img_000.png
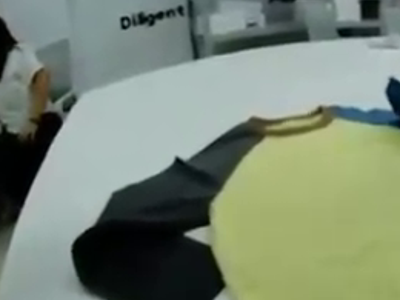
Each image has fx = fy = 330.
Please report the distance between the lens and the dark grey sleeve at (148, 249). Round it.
The dark grey sleeve at (148, 249) sits about 0.30 m away.
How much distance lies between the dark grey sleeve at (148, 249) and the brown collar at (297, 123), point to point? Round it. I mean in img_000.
About 0.29 m apart.
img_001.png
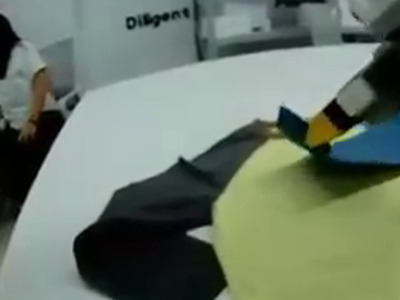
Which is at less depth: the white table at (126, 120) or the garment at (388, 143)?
Going with the garment.
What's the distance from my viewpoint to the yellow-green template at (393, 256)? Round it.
I'd estimate 0.22 m.
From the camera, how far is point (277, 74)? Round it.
0.82 m from the camera.
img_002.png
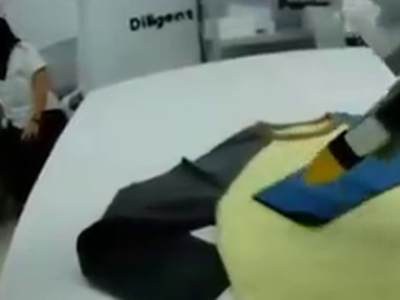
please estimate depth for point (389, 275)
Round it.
It's about 0.21 m away.
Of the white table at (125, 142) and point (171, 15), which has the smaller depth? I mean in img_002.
I'd say the white table at (125, 142).
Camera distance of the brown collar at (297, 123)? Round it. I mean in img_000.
Around 0.47 m.
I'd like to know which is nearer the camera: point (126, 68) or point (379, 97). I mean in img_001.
Closer: point (379, 97)
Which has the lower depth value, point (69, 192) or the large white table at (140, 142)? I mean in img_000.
Going with point (69, 192).
